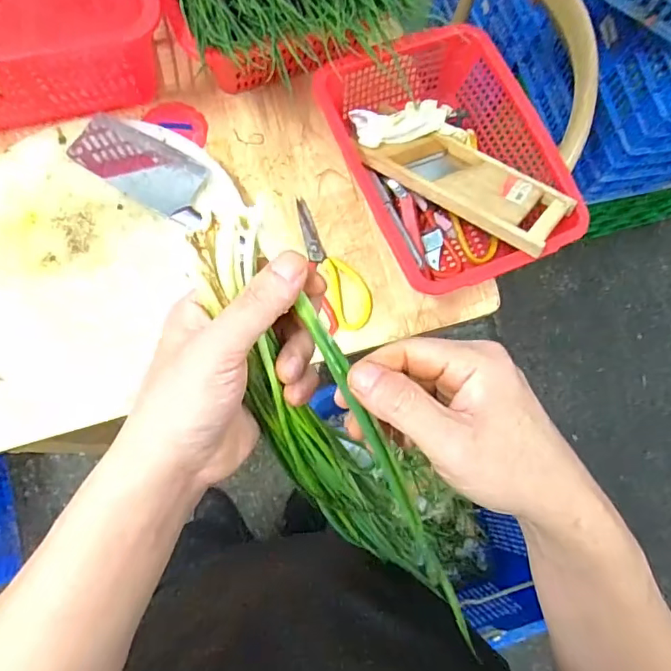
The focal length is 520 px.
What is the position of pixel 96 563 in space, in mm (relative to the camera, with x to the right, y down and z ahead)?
(-118, 113, 255)

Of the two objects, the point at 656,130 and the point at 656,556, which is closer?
the point at 656,130

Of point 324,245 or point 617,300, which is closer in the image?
point 324,245

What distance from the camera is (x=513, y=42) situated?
1281 millimetres

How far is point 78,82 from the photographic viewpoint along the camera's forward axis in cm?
64.6

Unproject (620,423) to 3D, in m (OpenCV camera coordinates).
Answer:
(0.809, 0.251, 1.463)

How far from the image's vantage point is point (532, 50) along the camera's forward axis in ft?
3.968

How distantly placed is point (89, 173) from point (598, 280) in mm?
1382

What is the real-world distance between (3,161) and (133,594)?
624 mm

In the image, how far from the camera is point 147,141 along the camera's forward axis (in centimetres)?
67.9

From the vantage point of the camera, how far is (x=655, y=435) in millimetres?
1463

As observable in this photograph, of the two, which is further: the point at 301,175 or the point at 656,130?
the point at 656,130

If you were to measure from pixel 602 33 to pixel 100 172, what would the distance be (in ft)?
3.074

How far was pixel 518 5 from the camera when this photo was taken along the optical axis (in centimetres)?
124.4

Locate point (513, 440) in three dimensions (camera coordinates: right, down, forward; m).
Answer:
(0.086, 0.051, 0.248)

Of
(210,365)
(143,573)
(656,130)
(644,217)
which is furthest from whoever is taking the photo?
(644,217)

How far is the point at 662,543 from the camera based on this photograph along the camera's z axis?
1483 millimetres

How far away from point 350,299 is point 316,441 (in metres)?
0.397

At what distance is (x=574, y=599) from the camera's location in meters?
0.273

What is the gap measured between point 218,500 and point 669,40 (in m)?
1.276

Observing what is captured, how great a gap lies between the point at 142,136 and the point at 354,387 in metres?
0.570

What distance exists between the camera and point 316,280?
0.914 ft

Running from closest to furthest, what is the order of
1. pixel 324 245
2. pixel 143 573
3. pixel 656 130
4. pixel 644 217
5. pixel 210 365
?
pixel 210 365
pixel 143 573
pixel 324 245
pixel 656 130
pixel 644 217
